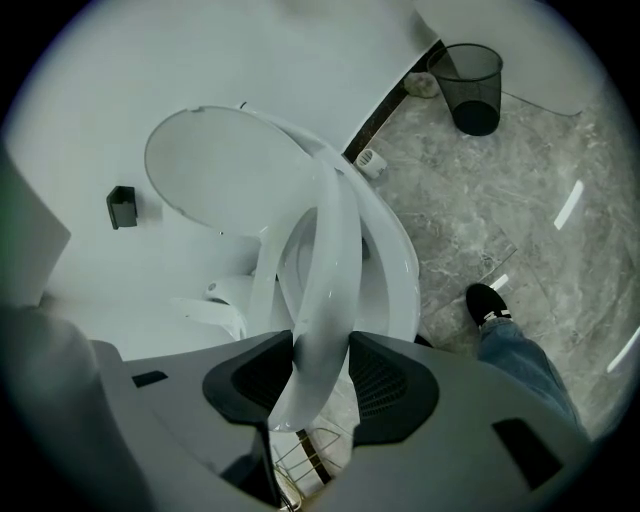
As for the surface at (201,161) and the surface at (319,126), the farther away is the surface at (319,126).
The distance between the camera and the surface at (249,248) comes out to 97.3cm.
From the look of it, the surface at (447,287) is 42.4cm from the camera.
